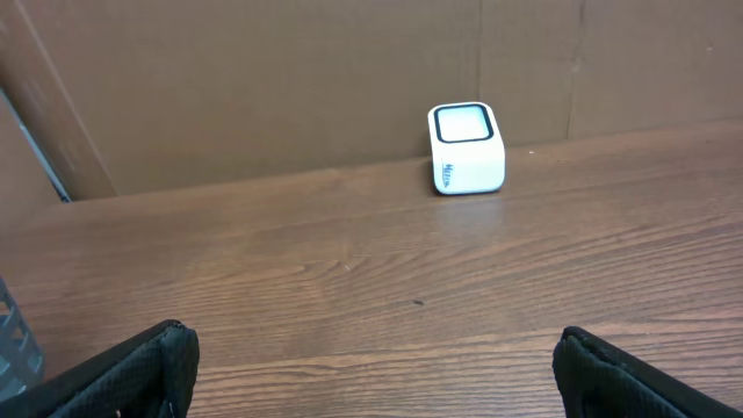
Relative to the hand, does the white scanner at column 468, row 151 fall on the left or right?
Right.
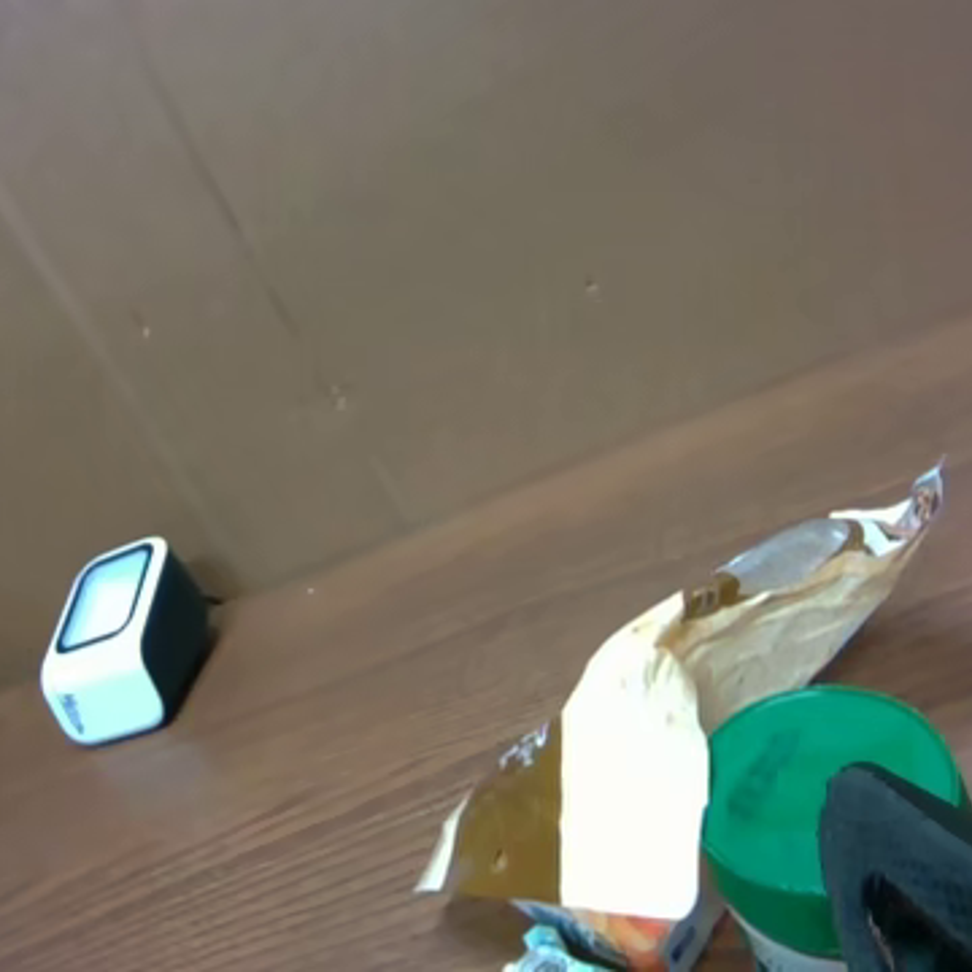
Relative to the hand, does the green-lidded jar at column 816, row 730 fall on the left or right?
Right.
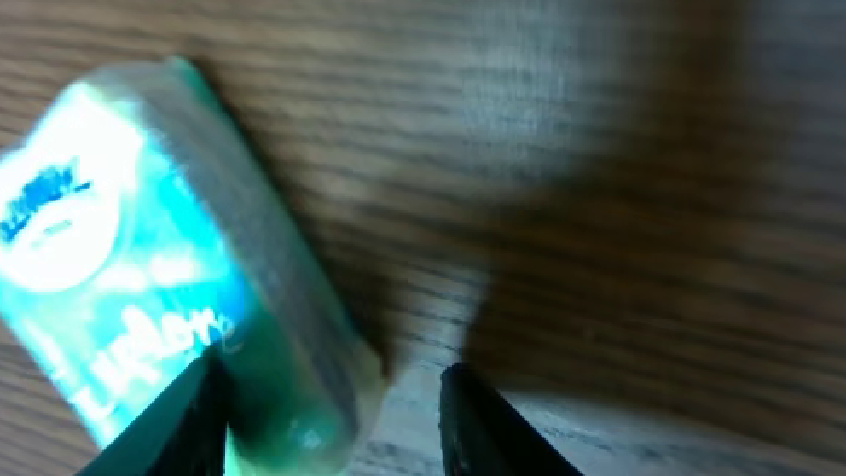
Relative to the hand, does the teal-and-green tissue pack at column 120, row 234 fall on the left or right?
Left.
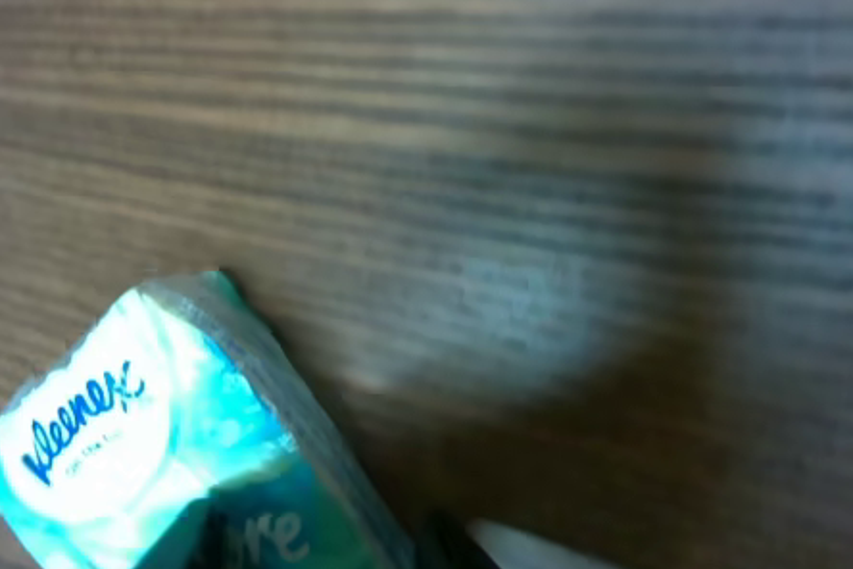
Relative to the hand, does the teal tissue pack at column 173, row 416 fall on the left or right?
Left.
